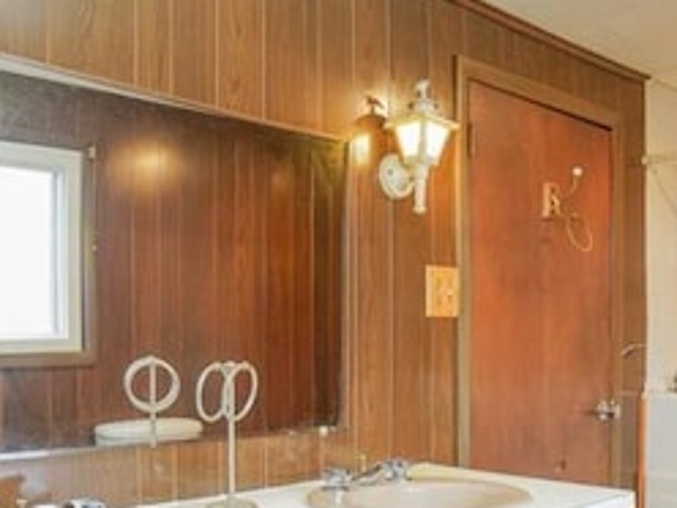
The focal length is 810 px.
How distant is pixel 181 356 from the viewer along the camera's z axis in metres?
1.84

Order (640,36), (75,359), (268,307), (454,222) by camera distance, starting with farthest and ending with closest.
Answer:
1. (640,36)
2. (454,222)
3. (268,307)
4. (75,359)

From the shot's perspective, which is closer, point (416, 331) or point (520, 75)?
point (416, 331)

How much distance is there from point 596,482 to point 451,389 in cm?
95

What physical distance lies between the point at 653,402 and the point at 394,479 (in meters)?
1.65

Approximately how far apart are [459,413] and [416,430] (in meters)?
0.20

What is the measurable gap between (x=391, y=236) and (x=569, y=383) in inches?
40.4

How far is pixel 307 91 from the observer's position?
2.14m

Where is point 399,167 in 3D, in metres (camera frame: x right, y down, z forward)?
(0.17, -0.23, 2.29)

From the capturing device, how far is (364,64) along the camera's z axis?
2298 millimetres

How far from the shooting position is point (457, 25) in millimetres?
2588

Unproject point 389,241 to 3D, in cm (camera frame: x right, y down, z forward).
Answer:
(14, -3, 228)

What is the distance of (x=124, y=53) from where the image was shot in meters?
1.80

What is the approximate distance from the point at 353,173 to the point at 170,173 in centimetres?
54

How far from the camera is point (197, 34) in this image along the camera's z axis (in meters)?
1.93

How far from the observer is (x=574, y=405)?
2.88 m

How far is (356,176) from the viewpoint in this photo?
2.22 metres

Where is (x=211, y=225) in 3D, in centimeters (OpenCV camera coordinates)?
(-29, -6, 194)

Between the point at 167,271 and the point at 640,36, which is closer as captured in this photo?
the point at 167,271

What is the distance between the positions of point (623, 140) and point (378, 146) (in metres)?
1.41

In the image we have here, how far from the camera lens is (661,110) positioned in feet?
11.6

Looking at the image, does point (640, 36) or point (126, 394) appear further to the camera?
point (640, 36)

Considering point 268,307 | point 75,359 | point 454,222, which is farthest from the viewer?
point 454,222
